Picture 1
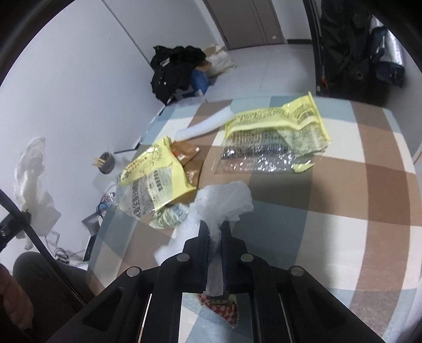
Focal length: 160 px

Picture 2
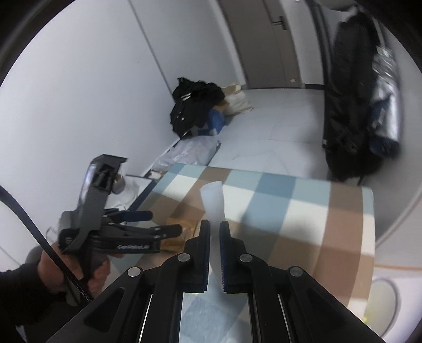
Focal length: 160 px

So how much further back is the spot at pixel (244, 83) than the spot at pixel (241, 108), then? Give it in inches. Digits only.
26.1
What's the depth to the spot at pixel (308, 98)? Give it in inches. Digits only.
57.6
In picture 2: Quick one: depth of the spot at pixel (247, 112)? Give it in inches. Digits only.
60.8
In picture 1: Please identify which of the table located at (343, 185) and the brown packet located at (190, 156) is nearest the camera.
table
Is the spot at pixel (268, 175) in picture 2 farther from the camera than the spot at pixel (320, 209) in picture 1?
yes
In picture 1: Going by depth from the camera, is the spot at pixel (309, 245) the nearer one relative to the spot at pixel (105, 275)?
yes
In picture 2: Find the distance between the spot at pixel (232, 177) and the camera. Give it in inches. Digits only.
12.2
